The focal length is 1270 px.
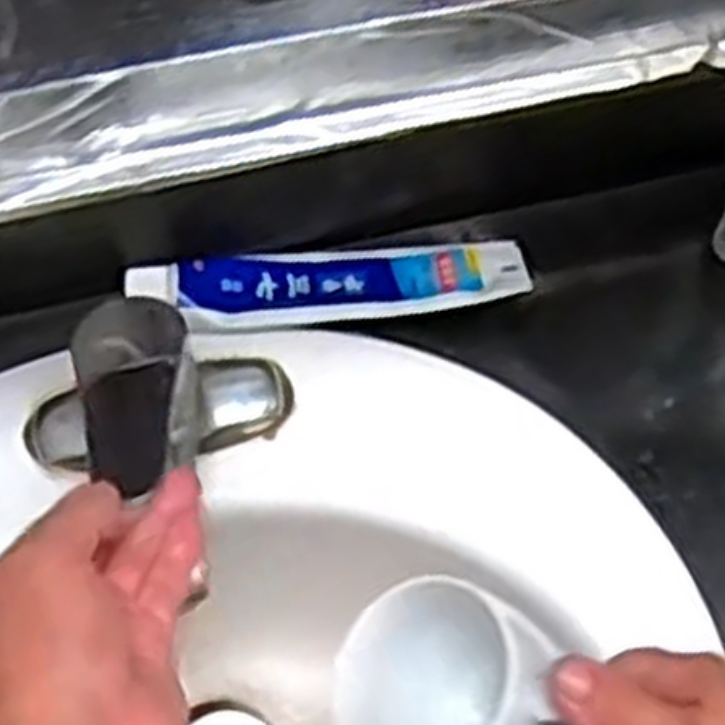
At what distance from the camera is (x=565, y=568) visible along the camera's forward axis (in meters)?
0.612

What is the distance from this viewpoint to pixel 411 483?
2.095ft

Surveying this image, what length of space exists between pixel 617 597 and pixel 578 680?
163 millimetres

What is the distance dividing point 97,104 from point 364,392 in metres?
0.197

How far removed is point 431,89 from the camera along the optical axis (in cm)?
62.4

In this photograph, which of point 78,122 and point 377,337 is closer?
point 78,122

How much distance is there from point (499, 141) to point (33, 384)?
274mm

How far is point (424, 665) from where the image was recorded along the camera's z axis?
552 mm

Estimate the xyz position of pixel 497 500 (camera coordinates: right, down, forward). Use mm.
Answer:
(67, 68, 632)

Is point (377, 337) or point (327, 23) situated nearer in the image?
point (327, 23)

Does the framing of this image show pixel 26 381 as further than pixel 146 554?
Yes

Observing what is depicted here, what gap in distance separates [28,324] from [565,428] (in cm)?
28.8

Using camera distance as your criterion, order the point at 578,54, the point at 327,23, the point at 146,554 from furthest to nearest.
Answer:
1. the point at 578,54
2. the point at 327,23
3. the point at 146,554

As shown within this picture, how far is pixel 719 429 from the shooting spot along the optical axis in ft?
2.704

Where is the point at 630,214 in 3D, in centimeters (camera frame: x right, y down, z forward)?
(17.5, -9.7, 81.8)

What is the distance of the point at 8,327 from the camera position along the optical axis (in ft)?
2.247

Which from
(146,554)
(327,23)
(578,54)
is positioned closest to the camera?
(146,554)

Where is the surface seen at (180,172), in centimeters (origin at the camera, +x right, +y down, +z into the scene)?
(-8.7, -9.1, 60.7)

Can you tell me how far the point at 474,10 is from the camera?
22.30 inches

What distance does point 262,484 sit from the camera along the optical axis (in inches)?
24.86

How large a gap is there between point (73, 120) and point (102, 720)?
11.07 inches

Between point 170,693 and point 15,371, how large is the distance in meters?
0.270

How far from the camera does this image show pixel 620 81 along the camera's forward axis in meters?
0.621
